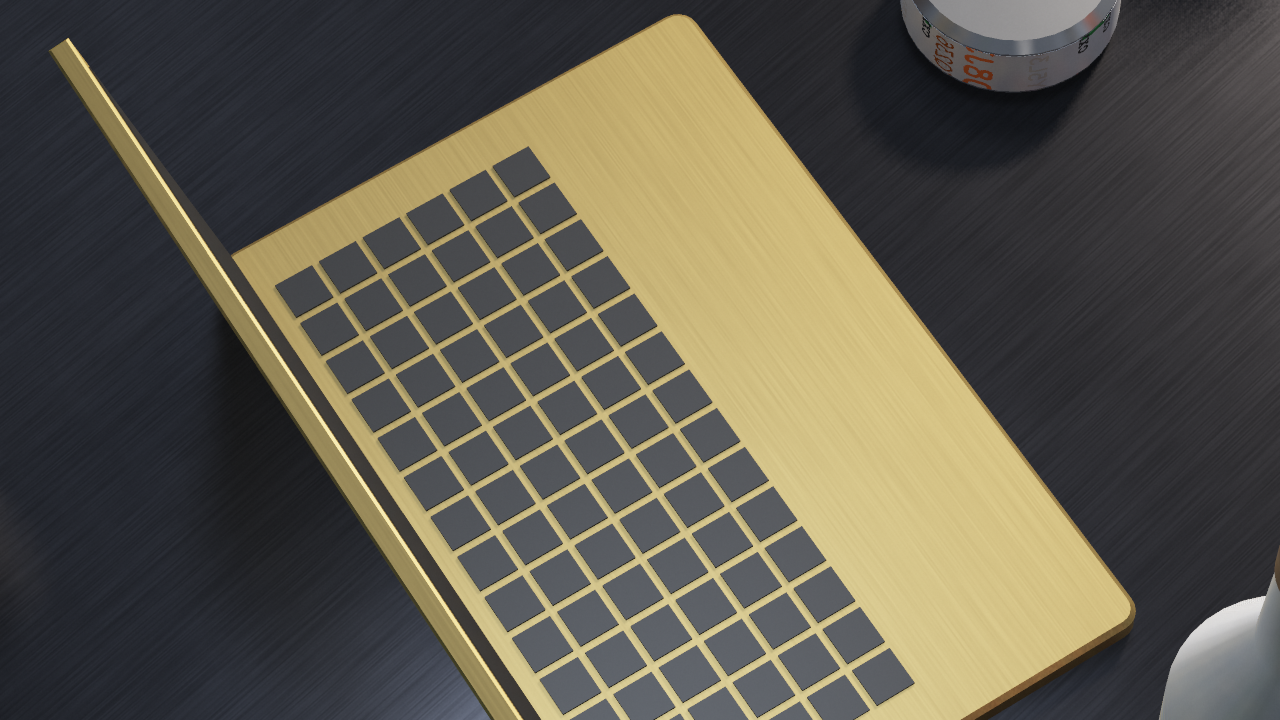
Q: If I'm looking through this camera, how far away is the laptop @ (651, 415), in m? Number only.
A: 1.50
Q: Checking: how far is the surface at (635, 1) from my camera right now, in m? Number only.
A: 1.60
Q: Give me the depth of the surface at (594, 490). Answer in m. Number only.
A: 1.49
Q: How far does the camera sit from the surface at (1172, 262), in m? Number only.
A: 1.54
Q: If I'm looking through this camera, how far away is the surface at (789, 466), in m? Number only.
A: 1.49
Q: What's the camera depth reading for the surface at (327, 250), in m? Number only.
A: 1.54
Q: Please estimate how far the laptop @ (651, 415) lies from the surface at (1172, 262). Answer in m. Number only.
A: 0.21
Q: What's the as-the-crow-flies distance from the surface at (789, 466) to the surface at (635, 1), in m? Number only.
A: 0.22
